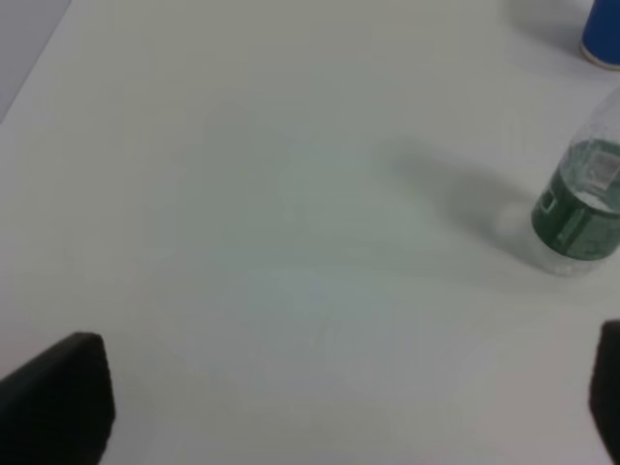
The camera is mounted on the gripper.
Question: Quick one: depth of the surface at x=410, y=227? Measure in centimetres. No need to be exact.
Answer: 39

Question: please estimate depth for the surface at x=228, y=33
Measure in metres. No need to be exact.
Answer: 0.51

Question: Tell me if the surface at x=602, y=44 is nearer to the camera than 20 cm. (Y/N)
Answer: N

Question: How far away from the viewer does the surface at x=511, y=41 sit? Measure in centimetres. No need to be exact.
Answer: 52

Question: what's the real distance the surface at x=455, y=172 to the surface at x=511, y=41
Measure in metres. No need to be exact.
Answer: 0.17

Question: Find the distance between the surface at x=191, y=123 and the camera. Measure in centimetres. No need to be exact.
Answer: 44

